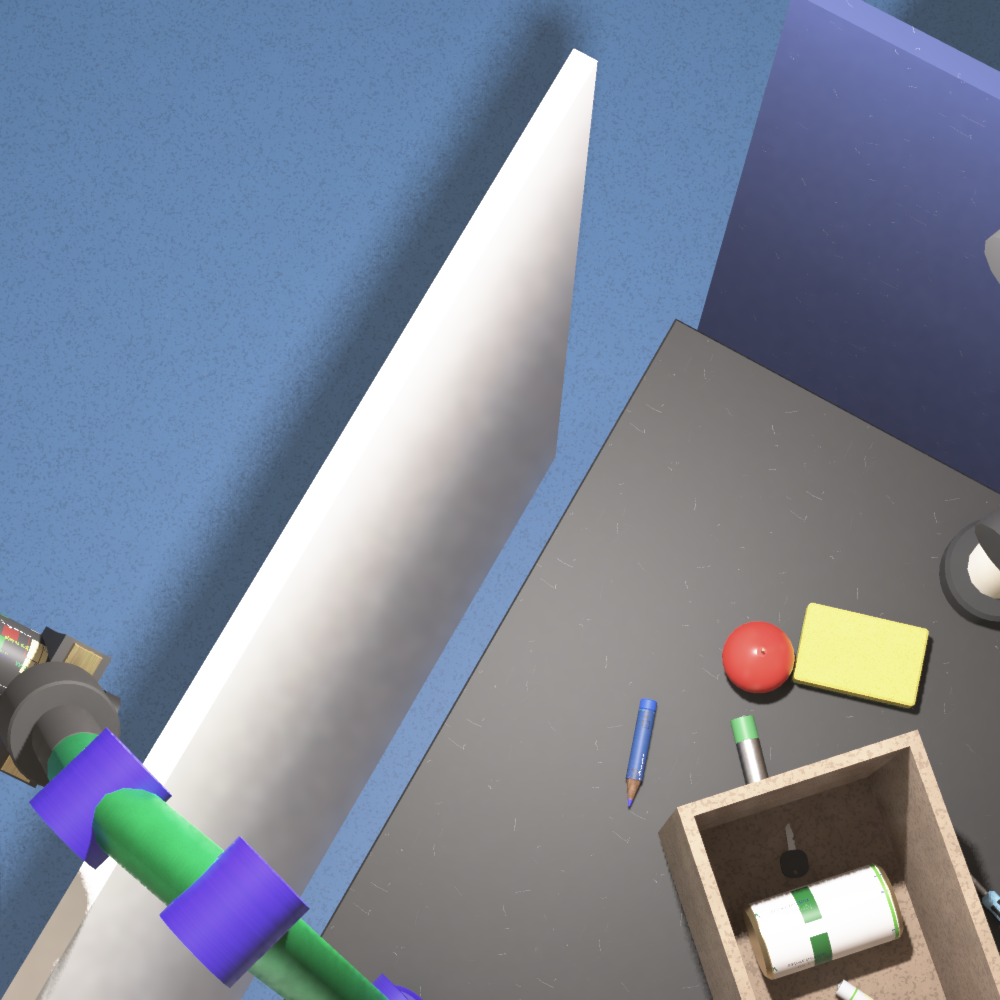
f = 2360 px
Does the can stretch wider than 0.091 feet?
Yes

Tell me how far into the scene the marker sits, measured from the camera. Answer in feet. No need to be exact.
7 feet

